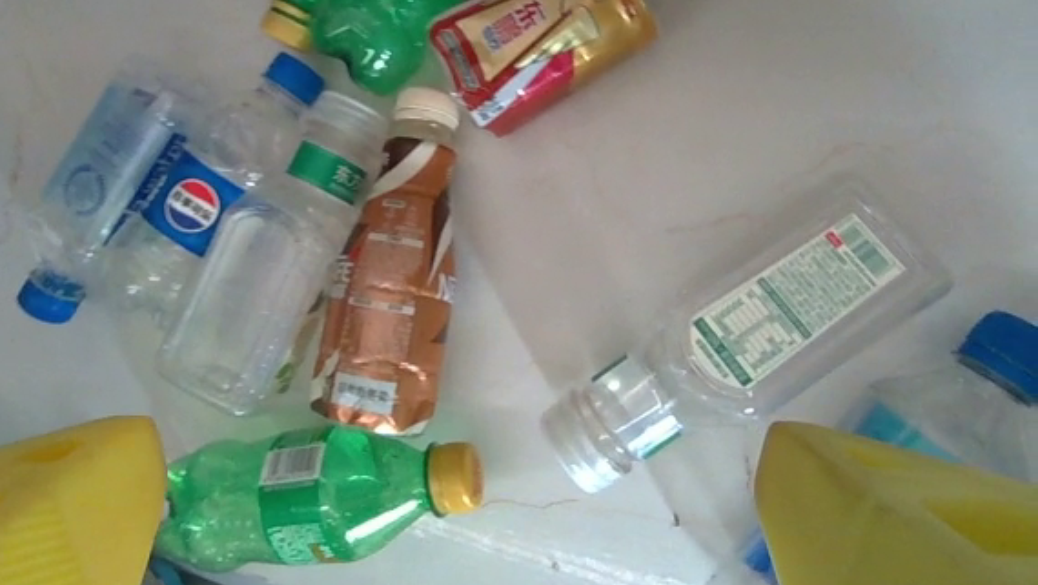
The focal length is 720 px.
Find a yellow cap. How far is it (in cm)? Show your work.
Location: (452, 463)
Endpoints: (455, 443), (455, 513)
Apparent span = 513 - 443 = 70 px
True span ≈ 2.9 cm
Distance from the camera = focal length · true span / apparent span = 720 · 2.9 / 70 = 29.8 cm
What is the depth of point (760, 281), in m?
0.264
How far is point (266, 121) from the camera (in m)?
0.368
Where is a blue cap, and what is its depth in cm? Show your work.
Location: (998, 347)
Endpoints: (994, 379), (1029, 323)
Apparent span = √((1029 - 994)² + (379 - 323)²) = 66 px
True span ≈ 2.3 cm
Distance from the camera = focal length · true span / apparent span = 720 · 2.3 / 66 = 25.1 cm
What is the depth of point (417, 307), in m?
0.317
